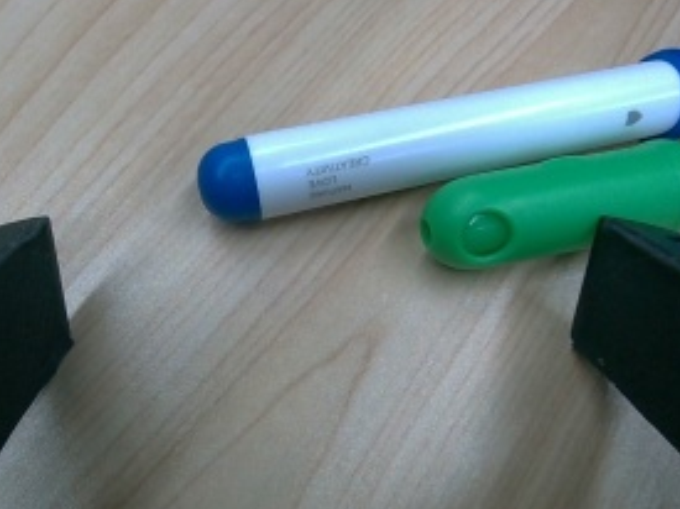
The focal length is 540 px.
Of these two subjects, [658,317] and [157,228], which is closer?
[658,317]

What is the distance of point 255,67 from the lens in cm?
11.7

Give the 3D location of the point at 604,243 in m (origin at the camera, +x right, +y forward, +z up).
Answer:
(0.039, 0.083, 0.002)

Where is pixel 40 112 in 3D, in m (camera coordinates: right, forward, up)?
(-0.063, 0.108, 0.030)

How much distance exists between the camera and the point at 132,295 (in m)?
0.095

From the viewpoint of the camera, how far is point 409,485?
8.9 centimetres

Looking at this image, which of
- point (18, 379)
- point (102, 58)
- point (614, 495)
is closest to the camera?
point (18, 379)

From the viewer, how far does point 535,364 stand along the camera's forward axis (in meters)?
0.099

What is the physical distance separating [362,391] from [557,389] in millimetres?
34

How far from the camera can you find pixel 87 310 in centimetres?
9.4

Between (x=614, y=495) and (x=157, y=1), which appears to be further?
(x=157, y=1)

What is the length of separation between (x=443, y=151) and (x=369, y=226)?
19mm

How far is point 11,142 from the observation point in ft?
0.343

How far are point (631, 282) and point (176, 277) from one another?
73 mm

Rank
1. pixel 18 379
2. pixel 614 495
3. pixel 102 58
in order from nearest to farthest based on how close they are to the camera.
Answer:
pixel 18 379 < pixel 614 495 < pixel 102 58

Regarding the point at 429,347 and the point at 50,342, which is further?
the point at 429,347

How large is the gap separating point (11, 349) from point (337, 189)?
0.057 m

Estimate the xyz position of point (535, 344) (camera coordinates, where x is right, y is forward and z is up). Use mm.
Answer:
(35, 100, -16)

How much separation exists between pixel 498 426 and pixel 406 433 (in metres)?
0.016

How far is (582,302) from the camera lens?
90mm

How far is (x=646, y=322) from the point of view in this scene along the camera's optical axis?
0.252 ft

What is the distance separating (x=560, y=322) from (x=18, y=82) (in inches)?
4.75

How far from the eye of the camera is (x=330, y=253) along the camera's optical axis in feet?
0.337
